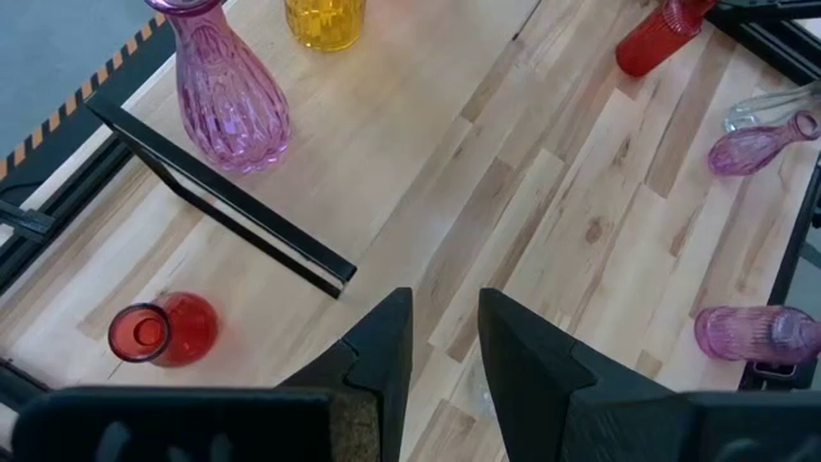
If this photo were flipped horizontally, left to right, would the red vase at 163,329 be on the left or right side of the yellow vase at 323,19?
[A] right
[B] left
A
Camera's view: is rightward or leftward the way to push the red vase at 163,329 so it ends up touching the yellow vase at 323,19?
[A] leftward
[B] rightward
B
